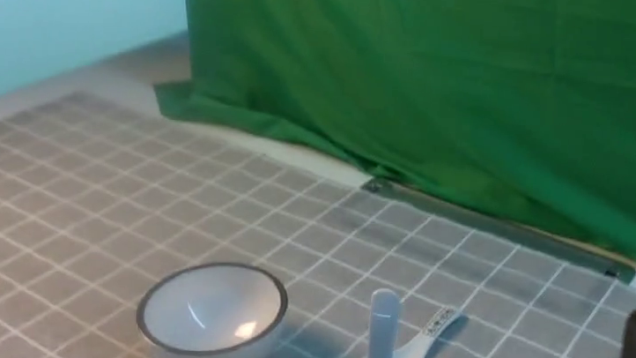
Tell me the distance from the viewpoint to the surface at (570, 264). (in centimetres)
roughly 74.0 centimetres

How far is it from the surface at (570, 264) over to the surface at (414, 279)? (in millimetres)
roughly 150 millimetres

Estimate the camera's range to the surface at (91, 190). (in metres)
roughly 0.899 metres

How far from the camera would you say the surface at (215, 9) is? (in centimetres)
roughly 100.5 centimetres

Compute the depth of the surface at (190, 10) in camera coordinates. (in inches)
roughly 40.9 inches

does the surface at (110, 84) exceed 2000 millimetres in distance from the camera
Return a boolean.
false

